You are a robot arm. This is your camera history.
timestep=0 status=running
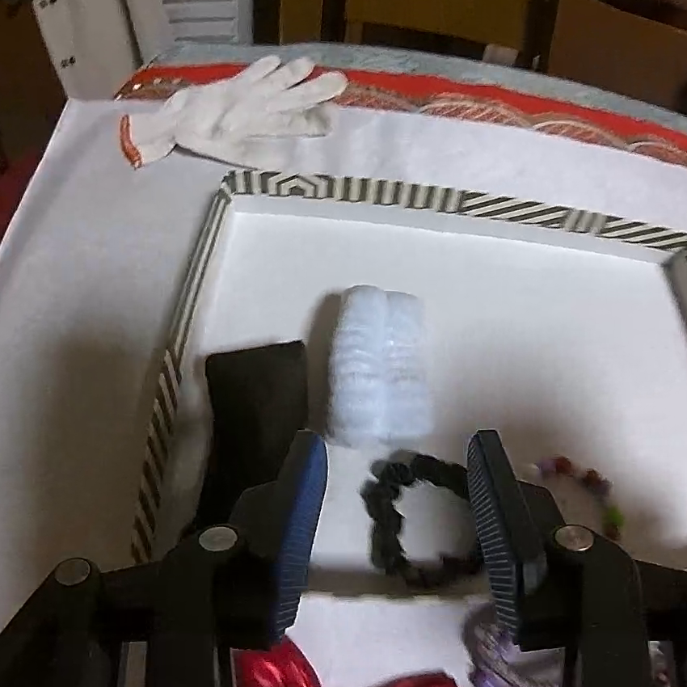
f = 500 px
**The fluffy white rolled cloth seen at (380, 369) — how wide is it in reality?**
about 4.6 centimeters

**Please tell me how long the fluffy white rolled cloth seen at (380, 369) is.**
about 7.8 centimeters

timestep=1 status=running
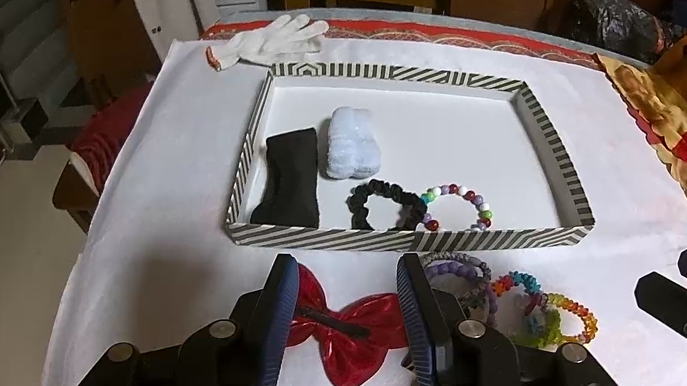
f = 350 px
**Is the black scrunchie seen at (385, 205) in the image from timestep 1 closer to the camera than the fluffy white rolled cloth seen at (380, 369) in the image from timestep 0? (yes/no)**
no

